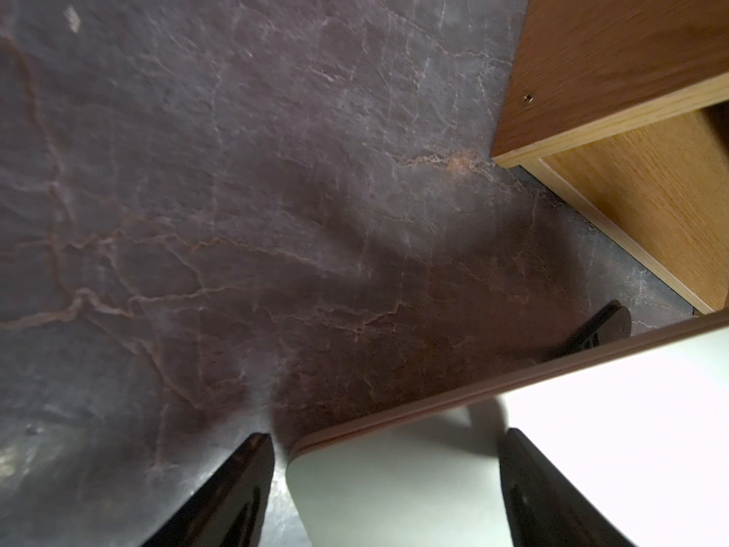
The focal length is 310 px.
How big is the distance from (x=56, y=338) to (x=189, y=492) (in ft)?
0.197

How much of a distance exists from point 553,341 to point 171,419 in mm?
206

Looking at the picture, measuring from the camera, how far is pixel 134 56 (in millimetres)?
96

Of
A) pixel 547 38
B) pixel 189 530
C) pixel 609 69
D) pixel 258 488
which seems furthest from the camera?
pixel 547 38

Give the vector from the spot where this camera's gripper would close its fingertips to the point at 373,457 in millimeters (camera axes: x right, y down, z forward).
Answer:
(-4, 8, 7)

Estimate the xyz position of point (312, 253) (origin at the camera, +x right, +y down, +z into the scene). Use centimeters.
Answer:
(-2.0, -0.7, 12.2)

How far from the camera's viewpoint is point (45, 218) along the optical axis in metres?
0.090

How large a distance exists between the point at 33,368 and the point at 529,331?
8.32 inches

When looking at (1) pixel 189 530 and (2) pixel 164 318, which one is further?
(2) pixel 164 318

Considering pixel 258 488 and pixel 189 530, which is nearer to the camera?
pixel 189 530

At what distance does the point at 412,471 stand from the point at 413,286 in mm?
70

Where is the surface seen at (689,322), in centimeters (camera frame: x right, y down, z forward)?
(10.3, 1.5, 9.0)

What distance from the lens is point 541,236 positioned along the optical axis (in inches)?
7.19

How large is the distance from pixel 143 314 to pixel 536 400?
4.91 inches

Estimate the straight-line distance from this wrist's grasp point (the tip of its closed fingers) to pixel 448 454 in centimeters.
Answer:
2.2

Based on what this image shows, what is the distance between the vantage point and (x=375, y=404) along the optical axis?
0.446 feet

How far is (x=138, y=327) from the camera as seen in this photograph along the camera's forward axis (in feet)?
0.325

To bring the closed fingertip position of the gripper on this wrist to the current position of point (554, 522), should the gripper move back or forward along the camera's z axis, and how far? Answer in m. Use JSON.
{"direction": "back", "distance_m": 0.032}

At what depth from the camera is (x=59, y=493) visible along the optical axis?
9.3 cm

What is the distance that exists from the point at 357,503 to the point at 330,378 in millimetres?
41

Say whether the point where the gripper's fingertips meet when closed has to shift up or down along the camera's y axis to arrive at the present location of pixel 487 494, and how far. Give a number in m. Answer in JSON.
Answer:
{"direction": "down", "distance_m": 0.021}

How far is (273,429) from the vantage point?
0.385 feet

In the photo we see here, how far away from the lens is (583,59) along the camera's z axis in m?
0.125

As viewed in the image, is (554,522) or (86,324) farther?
(86,324)

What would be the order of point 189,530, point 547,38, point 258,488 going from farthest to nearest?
point 547,38 > point 258,488 > point 189,530

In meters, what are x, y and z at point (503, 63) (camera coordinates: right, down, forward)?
(0.077, -0.108, 0.162)

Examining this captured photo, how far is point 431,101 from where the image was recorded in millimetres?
143
